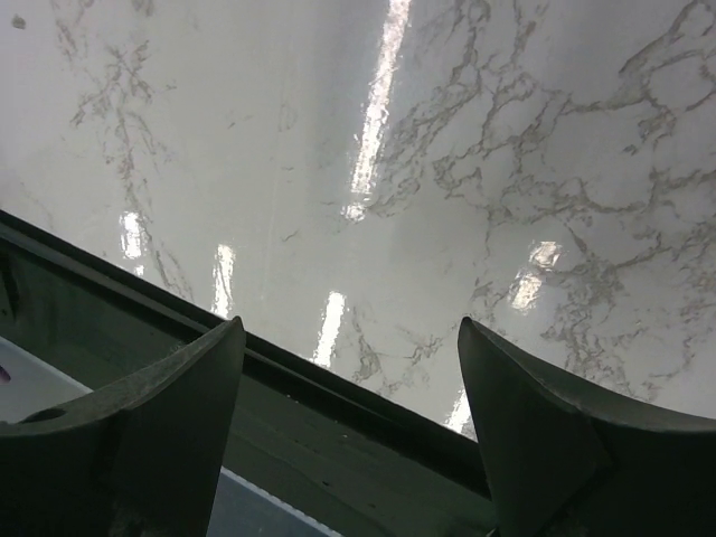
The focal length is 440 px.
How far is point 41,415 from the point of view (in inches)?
2.96

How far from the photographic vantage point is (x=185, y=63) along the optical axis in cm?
20.7

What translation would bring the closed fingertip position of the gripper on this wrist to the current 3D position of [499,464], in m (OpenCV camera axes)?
(0.038, 0.029, -0.039)

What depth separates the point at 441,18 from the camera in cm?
15.6

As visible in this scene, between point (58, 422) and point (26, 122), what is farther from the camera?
point (26, 122)

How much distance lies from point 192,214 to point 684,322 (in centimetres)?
24.2

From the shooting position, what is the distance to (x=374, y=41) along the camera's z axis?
0.555 ft

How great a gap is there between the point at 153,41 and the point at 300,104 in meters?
0.08

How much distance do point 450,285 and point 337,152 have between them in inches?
3.15

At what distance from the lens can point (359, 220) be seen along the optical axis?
0.21 m

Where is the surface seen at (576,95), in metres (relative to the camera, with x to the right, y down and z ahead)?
(0.077, -0.060, 0.151)

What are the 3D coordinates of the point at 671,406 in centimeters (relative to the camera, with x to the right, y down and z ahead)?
(13.7, 5.9, 18.7)

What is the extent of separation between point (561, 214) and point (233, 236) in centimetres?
16.7

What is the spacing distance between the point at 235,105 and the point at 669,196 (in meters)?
0.18

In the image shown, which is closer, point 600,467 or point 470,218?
point 600,467

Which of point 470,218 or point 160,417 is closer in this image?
point 160,417

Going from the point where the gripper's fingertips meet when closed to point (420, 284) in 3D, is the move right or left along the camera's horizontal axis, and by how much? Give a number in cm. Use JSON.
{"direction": "right", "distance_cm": 3.3}

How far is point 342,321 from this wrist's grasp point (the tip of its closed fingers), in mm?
92

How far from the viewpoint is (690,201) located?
0.15 m

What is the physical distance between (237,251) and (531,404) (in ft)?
0.64

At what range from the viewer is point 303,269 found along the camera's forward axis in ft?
0.77

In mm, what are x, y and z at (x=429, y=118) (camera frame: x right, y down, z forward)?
(29, -60, 174)

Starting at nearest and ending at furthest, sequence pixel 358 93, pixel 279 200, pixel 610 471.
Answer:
pixel 610 471, pixel 358 93, pixel 279 200

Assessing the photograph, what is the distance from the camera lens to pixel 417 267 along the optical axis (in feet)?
0.68

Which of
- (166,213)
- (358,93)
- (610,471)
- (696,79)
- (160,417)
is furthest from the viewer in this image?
(166,213)

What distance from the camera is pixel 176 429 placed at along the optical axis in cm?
9.3

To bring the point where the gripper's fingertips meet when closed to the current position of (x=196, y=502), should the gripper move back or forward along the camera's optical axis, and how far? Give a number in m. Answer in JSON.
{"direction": "back", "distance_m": 0.044}
